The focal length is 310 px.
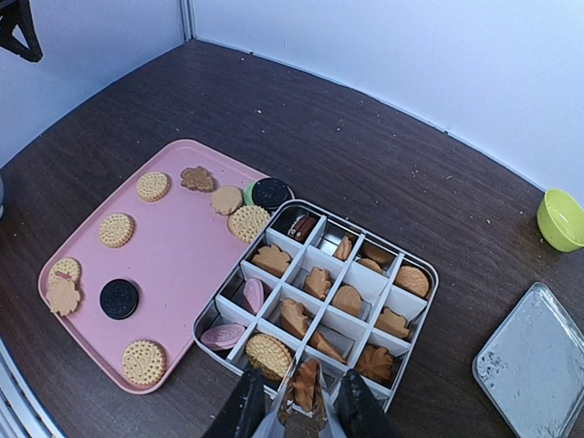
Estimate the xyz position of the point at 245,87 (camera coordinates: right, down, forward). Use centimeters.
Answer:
(-9.7, -24.8, 55.5)

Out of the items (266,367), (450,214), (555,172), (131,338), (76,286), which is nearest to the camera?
(266,367)

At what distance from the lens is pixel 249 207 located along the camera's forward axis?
0.36 m

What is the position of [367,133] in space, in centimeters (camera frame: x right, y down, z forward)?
(11.7, -13.7, 49.4)

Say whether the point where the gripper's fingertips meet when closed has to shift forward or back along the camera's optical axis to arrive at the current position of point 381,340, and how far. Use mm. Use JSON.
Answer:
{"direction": "forward", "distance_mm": 165}

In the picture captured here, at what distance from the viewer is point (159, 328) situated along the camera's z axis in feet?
0.94

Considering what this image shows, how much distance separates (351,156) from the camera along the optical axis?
457mm

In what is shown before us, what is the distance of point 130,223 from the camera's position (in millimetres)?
350

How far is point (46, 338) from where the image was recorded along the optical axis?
26.0cm

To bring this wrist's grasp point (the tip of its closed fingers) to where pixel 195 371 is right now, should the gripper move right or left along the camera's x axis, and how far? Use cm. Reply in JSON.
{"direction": "left", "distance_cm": 10.2}

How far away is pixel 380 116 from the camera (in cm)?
52.7

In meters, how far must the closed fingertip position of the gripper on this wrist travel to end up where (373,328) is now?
0.18

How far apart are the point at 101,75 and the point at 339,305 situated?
27.72 inches

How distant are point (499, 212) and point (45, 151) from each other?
0.79 m

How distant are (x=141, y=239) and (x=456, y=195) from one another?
44.5cm

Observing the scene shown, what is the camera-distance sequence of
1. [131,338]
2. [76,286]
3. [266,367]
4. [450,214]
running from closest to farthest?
[266,367], [131,338], [76,286], [450,214]

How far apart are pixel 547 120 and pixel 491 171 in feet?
0.48

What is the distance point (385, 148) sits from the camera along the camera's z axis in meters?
0.48

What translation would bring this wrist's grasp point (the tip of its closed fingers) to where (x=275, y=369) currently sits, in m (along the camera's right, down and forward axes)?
(-0.020, 0.078, 0.154)

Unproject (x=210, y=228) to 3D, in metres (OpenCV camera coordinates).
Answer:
(-0.104, 0.014, 0.363)

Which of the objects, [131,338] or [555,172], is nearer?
[131,338]

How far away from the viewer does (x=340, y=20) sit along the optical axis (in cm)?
50.8

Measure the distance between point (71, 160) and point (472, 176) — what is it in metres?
0.68

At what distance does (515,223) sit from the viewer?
407mm

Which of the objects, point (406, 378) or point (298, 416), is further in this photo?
point (406, 378)

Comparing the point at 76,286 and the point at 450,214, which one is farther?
the point at 450,214

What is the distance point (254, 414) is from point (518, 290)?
16.38 inches
